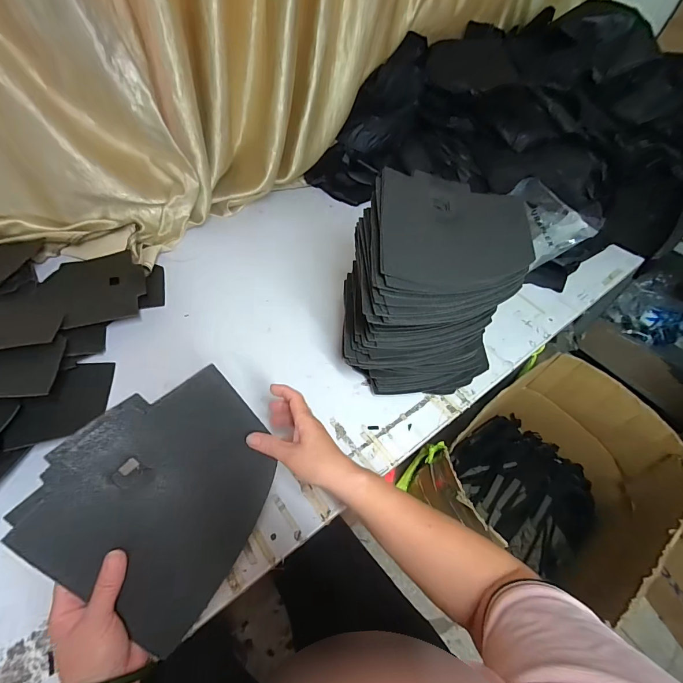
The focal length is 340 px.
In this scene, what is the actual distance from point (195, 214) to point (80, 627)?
0.79 metres

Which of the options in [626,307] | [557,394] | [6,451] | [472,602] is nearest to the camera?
[472,602]

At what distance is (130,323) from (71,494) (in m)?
0.44

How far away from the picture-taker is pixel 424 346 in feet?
1.79

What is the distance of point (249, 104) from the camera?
834mm

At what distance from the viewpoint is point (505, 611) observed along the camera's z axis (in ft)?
0.94

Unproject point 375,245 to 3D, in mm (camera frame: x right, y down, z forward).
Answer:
(45, -126, 451)

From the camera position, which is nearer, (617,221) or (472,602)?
(472,602)

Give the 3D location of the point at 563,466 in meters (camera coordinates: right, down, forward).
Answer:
(0.743, 0.419, 1.152)

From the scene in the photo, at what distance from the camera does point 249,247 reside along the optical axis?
85.6cm

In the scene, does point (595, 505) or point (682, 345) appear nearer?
point (595, 505)

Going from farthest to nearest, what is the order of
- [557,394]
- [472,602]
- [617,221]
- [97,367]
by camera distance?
[557,394] > [617,221] > [97,367] > [472,602]

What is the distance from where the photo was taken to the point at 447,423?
2.000ft

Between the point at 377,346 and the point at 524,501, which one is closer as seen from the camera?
the point at 377,346

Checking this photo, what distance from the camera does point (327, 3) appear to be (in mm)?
734

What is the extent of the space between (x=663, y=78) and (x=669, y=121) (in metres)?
0.13

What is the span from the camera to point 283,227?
0.91 meters

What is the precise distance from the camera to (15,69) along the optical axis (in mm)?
550

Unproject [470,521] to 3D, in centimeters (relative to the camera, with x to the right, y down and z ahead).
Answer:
(28.2, 39.5, 75.5)

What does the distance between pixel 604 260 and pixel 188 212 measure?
1072 millimetres

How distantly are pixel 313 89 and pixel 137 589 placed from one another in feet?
3.28

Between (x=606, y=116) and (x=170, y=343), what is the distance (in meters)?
1.33

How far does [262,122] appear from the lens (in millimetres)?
816
